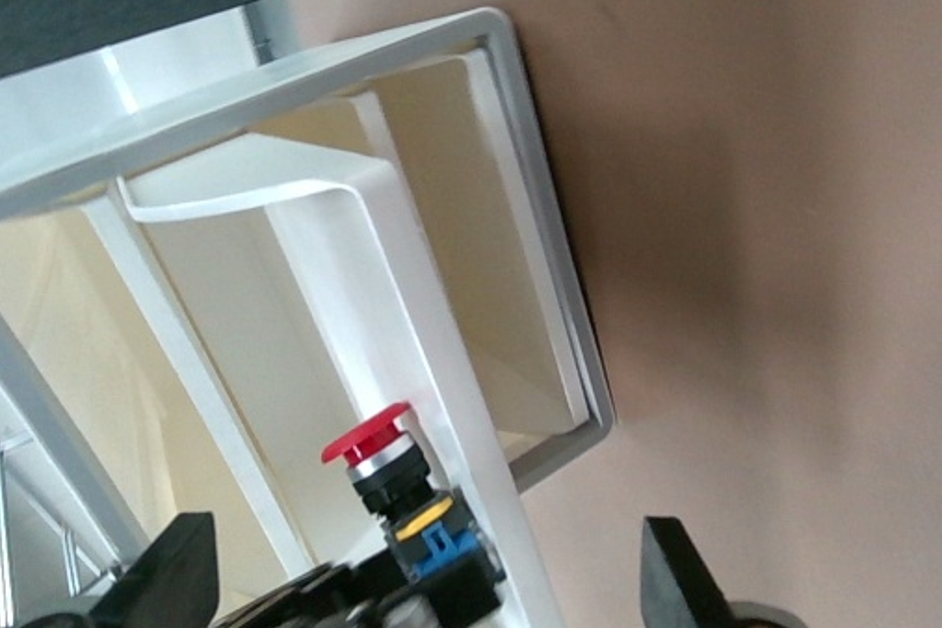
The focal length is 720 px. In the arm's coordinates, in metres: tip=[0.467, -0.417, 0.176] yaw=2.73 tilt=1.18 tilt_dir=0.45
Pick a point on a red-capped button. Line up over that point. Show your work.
Red-capped button: at (376, 441)
Where the gripper would land: (923, 239)
Error right in the picture ≈ -0.076 m
Error up in the picture ≈ -0.080 m
Picture right, in the arm's axes = (cos(yaw), sin(yaw)) = (cos(2.73), sin(2.73)) = (-0.916, 0.400)
Picture up, in the arm's axes = (-sin(yaw), cos(yaw)) = (-0.400, -0.916)
Move = error right × picture right + error up × picture up = -0.076 × (-0.916, 0.400) + (-0.080) × (-0.400, -0.916) = (0.102, 0.043) m
New position = tip + move = (0.467, -0.417) + (0.102, 0.043) = (0.569, -0.374) m
Distance to move = √(0.102² + 0.043²) = 0.111 m
Lined up to begin with (within 0.02 m)? 0.111 ≥ 0.02, so no
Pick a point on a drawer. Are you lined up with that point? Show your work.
Drawer: at (524, 203)
Where the gripper would land: (923, 239)
Error right in the picture ≈ -0.188 m
Error up in the picture ≈ -0.122 m (measured parallel to the ground, though from here the point appears above the landing spot)
Picture right, in the arm's axes = (cos(yaw), sin(yaw)) = (cos(2.73), sin(2.73)) = (-0.916, 0.400)
Picture up, in the arm's axes = (-sin(yaw), cos(yaw)) = (-0.400, -0.916)
Move = error right × picture right + error up × picture up = -0.188 × (-0.916, 0.400) + (-0.122) × (-0.400, -0.916) = (0.221, 0.037) m
New position = tip + move = (0.467, -0.417) + (0.221, 0.037) = (0.688, -0.380) m
Distance to move = √(0.221² + 0.037²) = 0.224 m
Lined up (within 0.02 m)? 0.224 ≥ 0.02, so no
